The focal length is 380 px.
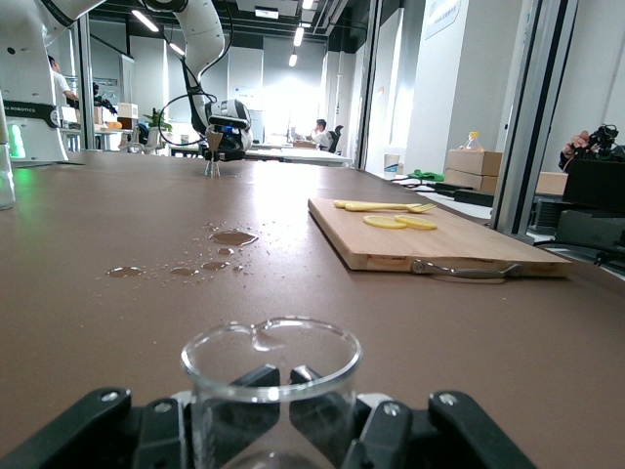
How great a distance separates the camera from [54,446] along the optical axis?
8.2cm

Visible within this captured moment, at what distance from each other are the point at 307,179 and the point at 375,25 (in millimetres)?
866

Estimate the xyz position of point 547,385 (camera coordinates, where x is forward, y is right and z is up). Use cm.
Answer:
(20.0, 12.4, -8.0)

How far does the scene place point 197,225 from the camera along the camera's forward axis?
1.597 feet

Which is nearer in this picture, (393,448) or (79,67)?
(393,448)

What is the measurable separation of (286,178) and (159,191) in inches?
17.66

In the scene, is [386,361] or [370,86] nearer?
[386,361]

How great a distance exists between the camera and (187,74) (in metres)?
0.980

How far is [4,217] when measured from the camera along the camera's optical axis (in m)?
0.450

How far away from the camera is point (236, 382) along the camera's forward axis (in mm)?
122

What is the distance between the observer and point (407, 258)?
0.360m

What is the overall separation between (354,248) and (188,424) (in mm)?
271

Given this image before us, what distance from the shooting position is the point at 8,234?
38.3 centimetres

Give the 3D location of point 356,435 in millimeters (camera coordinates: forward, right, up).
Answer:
(112, 12, -59)

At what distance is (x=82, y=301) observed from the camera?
0.254 m

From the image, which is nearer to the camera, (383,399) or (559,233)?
(383,399)

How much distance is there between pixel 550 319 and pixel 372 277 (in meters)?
0.142
